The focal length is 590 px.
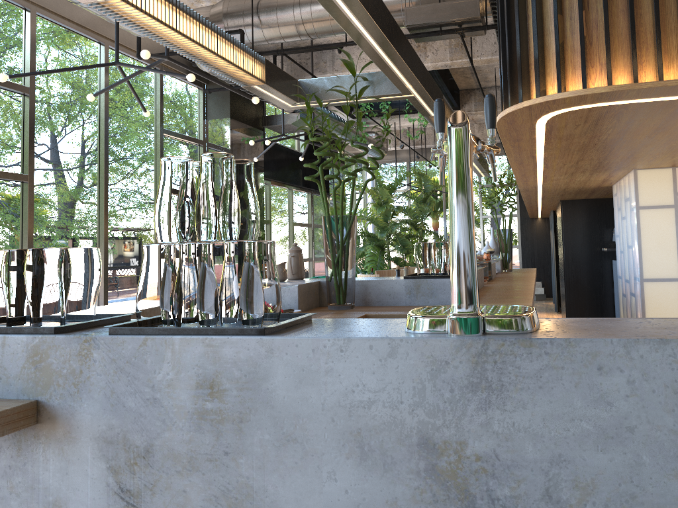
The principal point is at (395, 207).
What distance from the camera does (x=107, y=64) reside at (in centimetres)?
447

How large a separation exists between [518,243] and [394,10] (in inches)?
418

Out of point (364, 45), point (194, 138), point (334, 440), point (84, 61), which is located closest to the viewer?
point (334, 440)

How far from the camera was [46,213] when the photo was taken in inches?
221

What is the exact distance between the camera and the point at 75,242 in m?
5.97

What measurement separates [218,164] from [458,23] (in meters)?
4.21

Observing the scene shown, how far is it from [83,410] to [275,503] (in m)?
0.51

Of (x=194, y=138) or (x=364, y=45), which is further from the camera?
(x=194, y=138)

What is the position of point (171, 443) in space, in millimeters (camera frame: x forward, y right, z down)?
(1297, -493, 522)

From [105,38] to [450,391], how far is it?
21.7ft

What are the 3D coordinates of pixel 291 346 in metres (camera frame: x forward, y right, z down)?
(1.24, -0.22, 0.29)

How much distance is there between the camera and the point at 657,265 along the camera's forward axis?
525cm

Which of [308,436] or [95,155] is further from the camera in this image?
[95,155]

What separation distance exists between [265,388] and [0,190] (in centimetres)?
507

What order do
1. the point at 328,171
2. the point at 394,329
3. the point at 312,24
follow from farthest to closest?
1. the point at 328,171
2. the point at 312,24
3. the point at 394,329

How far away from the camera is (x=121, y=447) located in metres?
1.33

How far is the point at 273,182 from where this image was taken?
10.4 m

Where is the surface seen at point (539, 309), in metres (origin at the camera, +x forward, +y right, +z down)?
(12.22, 3.01, 2.14)

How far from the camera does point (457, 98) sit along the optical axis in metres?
11.1

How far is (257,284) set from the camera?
1.35 metres

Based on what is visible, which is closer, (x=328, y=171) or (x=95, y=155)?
(x=95, y=155)

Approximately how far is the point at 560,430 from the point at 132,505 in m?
0.95

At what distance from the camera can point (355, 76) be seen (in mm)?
3626
